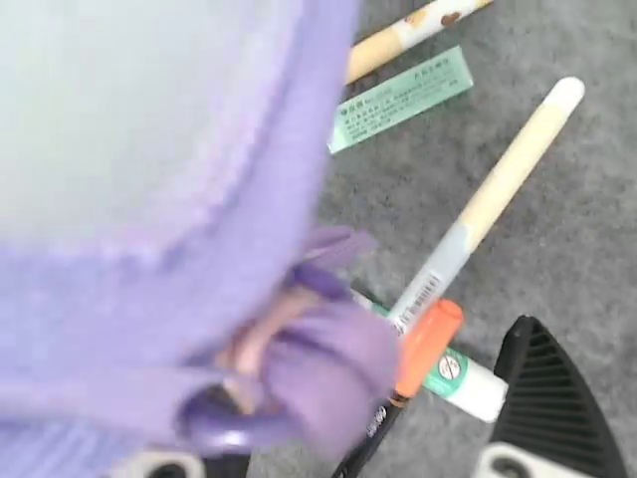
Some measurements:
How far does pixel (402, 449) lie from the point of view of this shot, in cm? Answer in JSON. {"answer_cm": 20.5}
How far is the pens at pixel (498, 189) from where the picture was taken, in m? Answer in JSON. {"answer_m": 0.175}
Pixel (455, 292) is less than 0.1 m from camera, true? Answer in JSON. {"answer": false}
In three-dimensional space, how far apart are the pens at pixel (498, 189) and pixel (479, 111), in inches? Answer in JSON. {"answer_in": 1.4}
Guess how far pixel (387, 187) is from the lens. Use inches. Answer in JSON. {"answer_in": 7.5}
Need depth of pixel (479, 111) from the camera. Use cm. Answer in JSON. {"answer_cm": 18.5}
